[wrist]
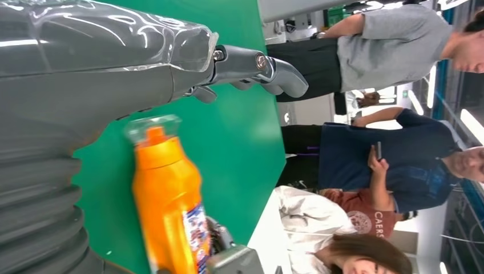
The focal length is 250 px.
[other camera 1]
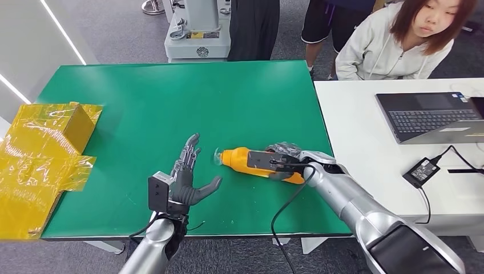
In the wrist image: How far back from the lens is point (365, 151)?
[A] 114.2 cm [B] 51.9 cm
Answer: A
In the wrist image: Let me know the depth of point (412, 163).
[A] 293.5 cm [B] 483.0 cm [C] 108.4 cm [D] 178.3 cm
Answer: C
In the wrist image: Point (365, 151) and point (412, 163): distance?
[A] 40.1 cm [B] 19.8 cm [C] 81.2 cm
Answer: B
